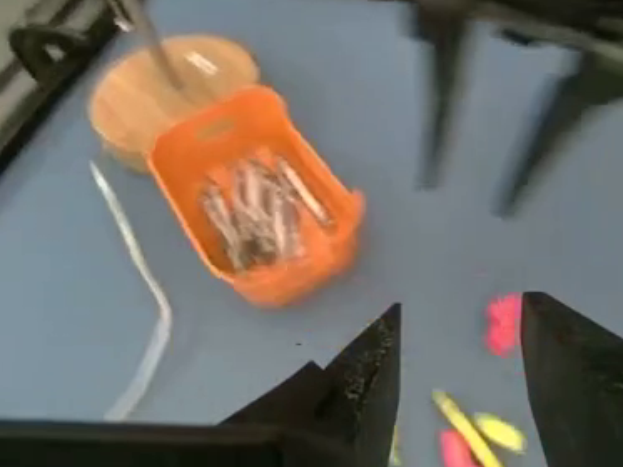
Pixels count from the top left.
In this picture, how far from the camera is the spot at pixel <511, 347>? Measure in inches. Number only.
13.0
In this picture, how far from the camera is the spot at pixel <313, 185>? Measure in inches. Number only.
16.6
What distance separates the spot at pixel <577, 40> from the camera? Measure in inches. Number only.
8.3
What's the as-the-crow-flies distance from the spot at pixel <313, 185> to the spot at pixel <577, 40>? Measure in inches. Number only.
9.5
